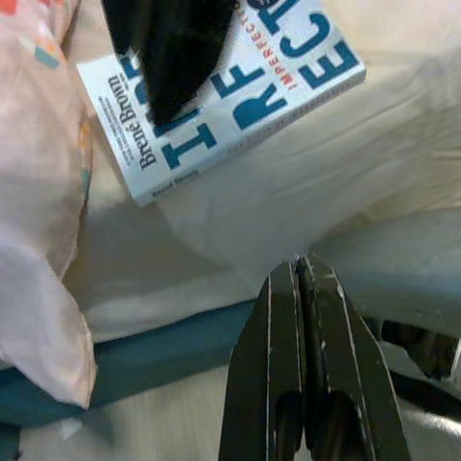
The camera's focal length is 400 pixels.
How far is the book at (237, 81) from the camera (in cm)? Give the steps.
Physical size ≈ 20.3 cm
Opposite edges: (107, 136), (342, 37)
Size in the image = √((342 - 107)² + (136 - 37)²) = 255 px
Depth = focal length · physical size / size in the image = 400 · 20.3 / 255 = 31.8 cm
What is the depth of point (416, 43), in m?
0.314
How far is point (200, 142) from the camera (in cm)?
30.1
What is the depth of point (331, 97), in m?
0.305
